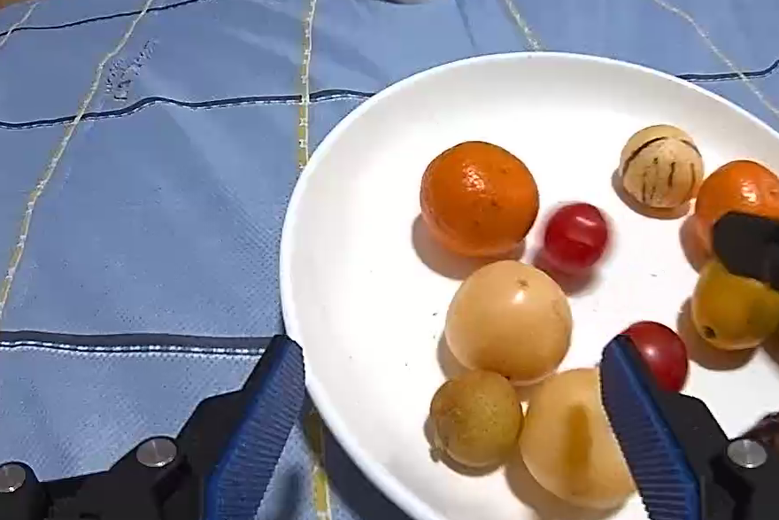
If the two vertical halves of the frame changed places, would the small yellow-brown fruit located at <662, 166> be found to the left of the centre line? yes
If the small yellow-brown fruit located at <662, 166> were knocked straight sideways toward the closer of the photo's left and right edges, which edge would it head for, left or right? right
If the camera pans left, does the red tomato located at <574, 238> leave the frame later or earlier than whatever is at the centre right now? earlier
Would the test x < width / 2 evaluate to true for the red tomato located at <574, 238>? no
